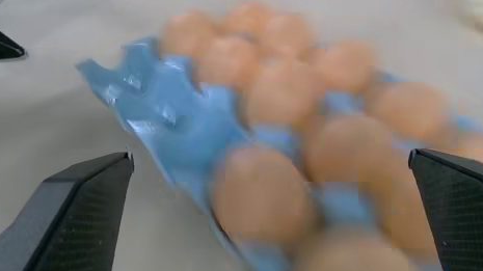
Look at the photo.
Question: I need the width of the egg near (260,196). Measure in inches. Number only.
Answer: 1.6

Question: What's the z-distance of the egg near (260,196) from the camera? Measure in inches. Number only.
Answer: 6.3

